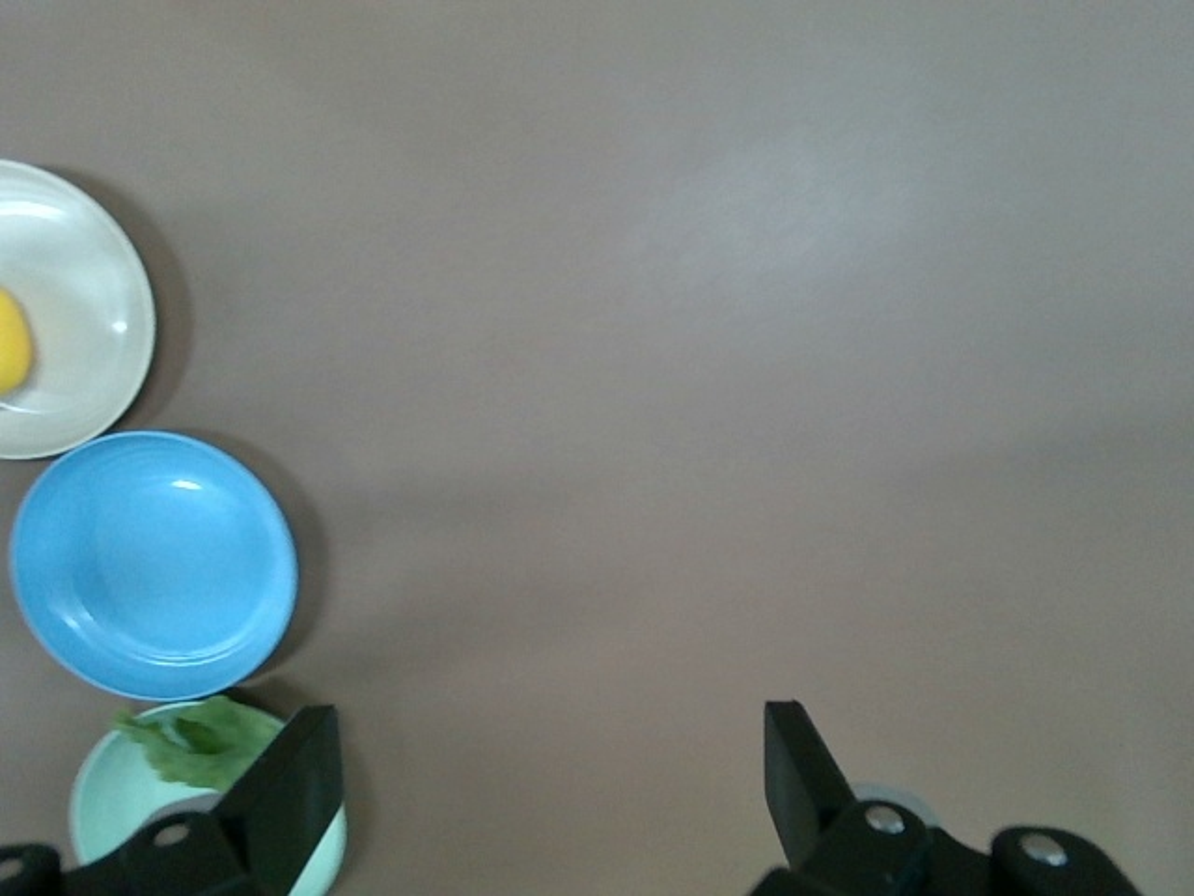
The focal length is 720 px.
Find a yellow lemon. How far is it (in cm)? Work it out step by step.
Pixel: (13, 331)
Endpoints: (16, 305), (16, 387)
Apparent size = 387 - 305 = 82 px
Physical size ≈ 5.6 cm
Depth = focal length · physical size / apparent size = 720 · 5.6 / 82 = 49.2 cm
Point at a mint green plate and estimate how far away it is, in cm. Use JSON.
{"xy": [118, 792], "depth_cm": 54.1}
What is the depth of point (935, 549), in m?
0.542
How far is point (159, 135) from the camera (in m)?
0.488
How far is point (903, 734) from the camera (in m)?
0.563
